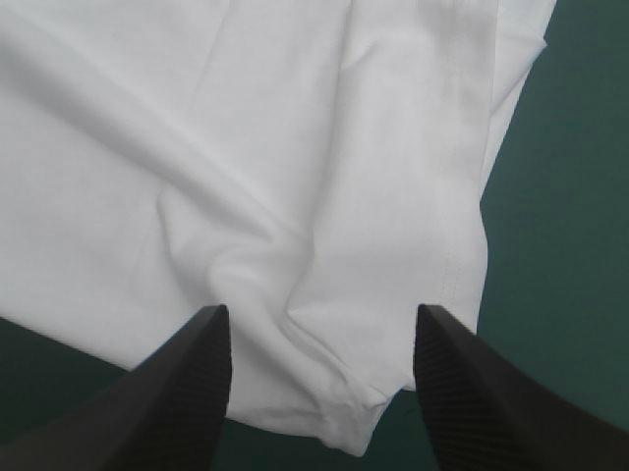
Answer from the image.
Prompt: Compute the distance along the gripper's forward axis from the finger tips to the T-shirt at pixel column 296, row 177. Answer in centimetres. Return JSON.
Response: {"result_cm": 15}

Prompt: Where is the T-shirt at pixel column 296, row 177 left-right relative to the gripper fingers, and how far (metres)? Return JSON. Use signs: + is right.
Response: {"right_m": -0.01}

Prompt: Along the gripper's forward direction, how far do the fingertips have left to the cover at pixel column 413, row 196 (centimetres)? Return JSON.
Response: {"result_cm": 13}

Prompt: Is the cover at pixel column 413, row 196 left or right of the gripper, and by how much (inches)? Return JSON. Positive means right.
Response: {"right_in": 2}

